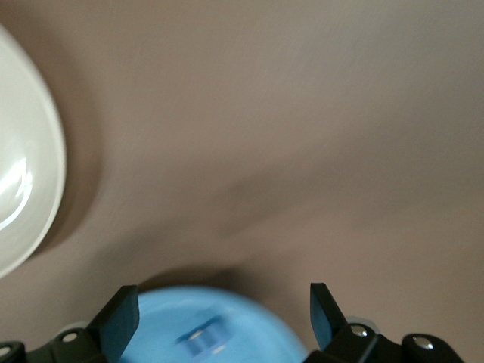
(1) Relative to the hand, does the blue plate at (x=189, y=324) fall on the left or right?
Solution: left
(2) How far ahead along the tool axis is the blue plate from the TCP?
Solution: 6 cm
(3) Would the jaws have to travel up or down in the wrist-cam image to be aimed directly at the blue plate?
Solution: down
